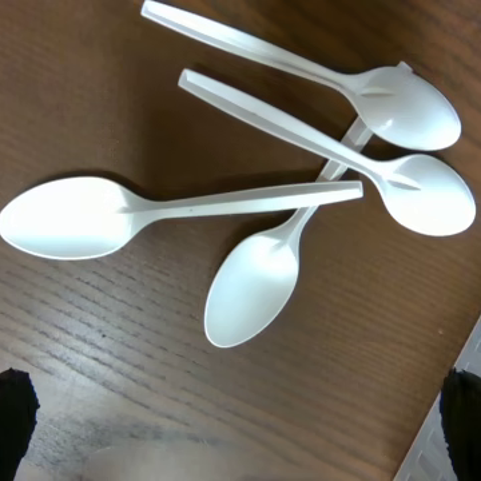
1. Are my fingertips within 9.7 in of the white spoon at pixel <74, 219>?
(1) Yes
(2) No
1
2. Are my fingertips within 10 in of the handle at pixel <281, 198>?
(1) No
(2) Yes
2
